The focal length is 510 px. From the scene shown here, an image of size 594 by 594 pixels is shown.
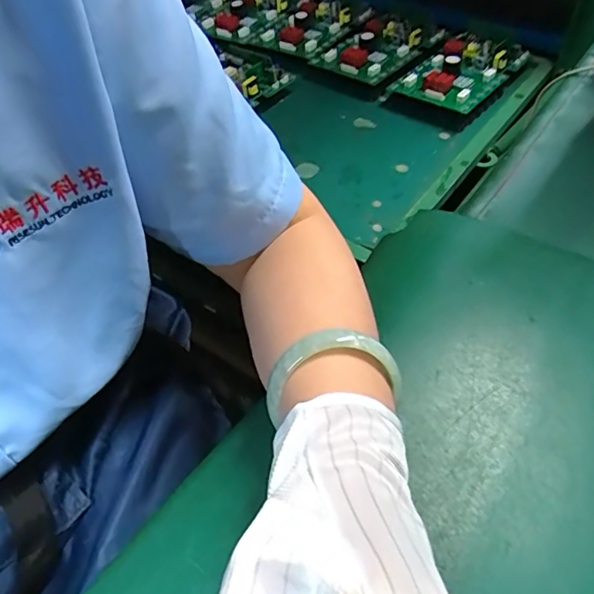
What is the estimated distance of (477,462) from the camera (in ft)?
0.893

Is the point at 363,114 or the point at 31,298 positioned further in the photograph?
the point at 363,114

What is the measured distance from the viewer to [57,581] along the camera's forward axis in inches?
12.85

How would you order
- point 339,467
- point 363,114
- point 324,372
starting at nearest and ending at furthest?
point 339,467 → point 324,372 → point 363,114

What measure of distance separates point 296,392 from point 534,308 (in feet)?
0.601

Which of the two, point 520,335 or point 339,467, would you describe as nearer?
point 339,467

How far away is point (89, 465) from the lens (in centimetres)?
35.0

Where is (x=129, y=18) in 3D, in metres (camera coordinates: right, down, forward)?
(-0.077, -0.128, 0.232)

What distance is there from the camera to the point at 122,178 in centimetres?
24.8

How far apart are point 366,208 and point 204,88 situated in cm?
34.4

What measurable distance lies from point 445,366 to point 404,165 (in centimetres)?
38.4

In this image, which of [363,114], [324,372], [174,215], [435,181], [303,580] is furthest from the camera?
[363,114]

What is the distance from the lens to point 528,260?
355mm

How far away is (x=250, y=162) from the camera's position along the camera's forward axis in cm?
29.9

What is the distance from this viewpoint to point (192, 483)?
278 mm

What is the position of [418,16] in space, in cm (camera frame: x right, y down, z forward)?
(18.8, -43.5, 78.3)

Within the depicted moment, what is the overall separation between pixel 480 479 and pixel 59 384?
23.5 cm

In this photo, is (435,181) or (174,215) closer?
(174,215)

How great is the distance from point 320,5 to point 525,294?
0.698 metres

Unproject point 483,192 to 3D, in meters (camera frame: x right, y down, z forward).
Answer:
(0.152, -0.086, 0.412)

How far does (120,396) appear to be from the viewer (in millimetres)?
379

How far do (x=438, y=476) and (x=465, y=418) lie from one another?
0.127ft

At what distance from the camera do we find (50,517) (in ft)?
1.042
